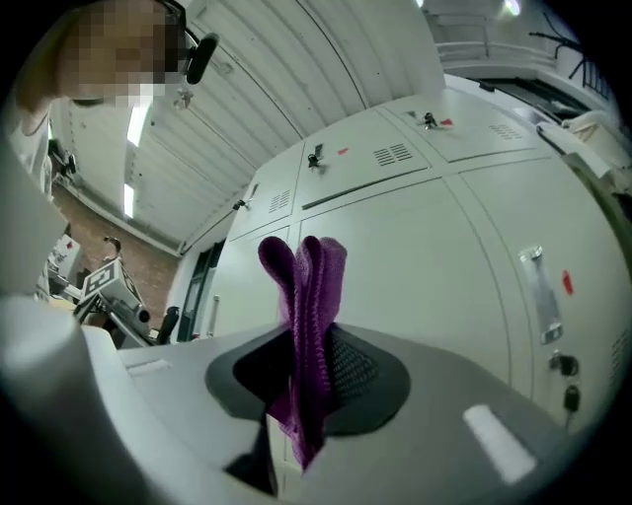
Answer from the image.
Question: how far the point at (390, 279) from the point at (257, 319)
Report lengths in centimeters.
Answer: Around 22.9 centimeters, point to point.

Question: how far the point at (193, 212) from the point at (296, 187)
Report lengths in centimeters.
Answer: Around 328.2 centimeters, point to point.

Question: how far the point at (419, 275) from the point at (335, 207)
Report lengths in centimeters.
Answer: Around 18.0 centimeters, point to point.

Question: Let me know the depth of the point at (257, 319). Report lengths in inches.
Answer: The point at (257, 319) sits about 9.7 inches away.

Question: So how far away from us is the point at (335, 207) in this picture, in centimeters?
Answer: Around 26.8 centimeters.

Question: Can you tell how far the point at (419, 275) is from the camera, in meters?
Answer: Its depth is about 0.151 meters.

